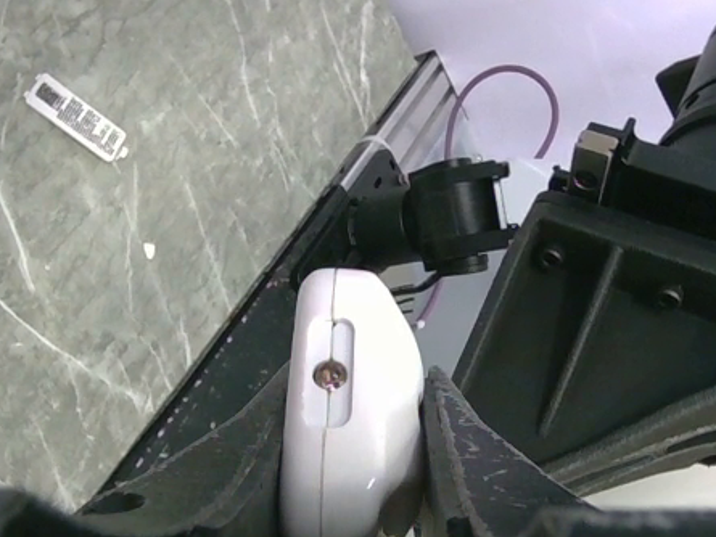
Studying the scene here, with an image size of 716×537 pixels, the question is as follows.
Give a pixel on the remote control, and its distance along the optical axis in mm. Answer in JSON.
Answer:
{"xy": [349, 420], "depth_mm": 98}

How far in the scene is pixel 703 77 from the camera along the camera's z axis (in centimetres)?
20.7

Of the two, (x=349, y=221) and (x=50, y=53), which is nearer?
(x=50, y=53)

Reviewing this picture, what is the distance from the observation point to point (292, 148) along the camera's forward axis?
0.57m

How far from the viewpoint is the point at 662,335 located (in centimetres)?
16.0

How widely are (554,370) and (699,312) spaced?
38 mm

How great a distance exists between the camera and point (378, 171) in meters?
0.66

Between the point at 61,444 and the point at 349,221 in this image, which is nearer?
the point at 61,444

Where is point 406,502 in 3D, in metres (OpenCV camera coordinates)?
(0.007, 0.035, 0.102)

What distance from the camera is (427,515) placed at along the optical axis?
0.11 metres

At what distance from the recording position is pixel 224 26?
532 millimetres

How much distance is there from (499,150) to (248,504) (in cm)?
81.3

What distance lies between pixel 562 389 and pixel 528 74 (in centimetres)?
67.9

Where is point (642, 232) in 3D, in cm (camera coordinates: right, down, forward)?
(6.7, -0.9, 16.0)

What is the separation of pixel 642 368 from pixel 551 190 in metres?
0.05

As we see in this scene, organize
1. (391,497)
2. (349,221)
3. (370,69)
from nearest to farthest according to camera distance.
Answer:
(391,497) < (349,221) < (370,69)

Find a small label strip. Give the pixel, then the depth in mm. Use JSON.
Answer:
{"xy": [76, 116], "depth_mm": 416}

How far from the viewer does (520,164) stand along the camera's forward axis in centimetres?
51.2

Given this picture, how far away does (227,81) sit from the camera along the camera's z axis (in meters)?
0.53
